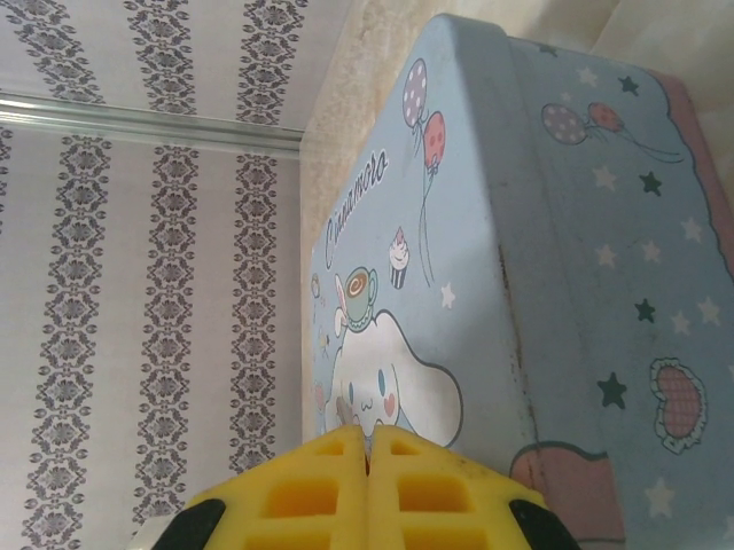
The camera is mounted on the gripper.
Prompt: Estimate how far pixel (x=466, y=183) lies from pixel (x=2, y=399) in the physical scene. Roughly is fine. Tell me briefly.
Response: Close to 78 centimeters.

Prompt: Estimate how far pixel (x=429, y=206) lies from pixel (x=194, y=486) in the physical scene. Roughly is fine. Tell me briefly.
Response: Close to 71 centimeters.

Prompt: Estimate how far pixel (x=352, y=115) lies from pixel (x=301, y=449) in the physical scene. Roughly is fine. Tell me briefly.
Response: Close to 43 centimeters.

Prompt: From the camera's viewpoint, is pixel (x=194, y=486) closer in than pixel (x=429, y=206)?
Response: no

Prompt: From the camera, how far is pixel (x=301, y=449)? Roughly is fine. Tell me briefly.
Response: 8 centimeters or so.

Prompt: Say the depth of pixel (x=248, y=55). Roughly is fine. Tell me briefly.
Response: Roughly 61 centimeters.

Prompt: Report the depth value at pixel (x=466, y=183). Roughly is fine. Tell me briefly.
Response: 9 centimeters.

